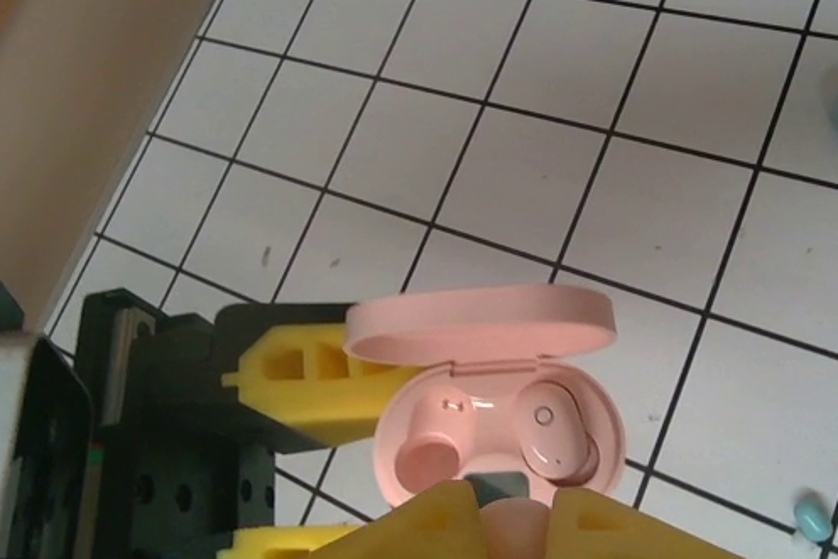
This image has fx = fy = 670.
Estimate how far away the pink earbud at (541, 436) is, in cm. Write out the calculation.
True span: about 1.4 cm
Endpoints: (520, 445), (581, 420)
Apparent span = sqrt((581 - 520)^2 + (445 - 420)^2) = 66 px
Depth = focal length * true span / apparent span = 670 * 1.4 / 66 = 14.2 cm
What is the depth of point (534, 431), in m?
0.146
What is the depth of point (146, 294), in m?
0.544
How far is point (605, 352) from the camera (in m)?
0.418
